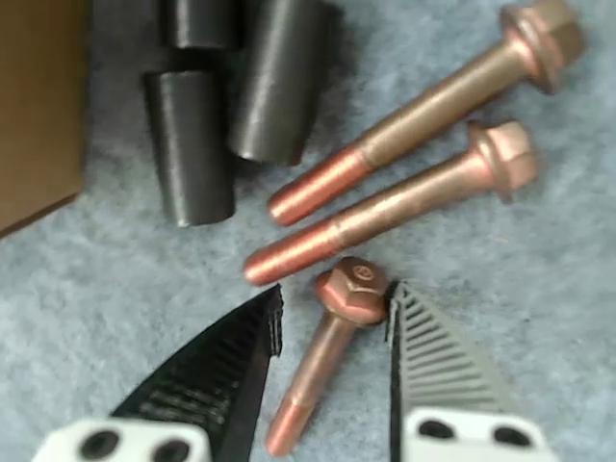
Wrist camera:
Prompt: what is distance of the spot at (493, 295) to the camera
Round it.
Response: 12 cm.

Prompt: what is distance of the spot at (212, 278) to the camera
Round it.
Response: 13 cm.

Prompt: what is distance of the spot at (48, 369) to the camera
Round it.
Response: 15 cm.

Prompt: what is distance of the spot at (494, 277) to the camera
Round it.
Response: 12 cm.

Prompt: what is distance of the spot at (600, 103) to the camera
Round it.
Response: 10 cm.

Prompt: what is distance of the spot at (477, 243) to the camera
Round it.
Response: 11 cm.

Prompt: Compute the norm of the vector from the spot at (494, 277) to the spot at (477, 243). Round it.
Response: 1 cm.

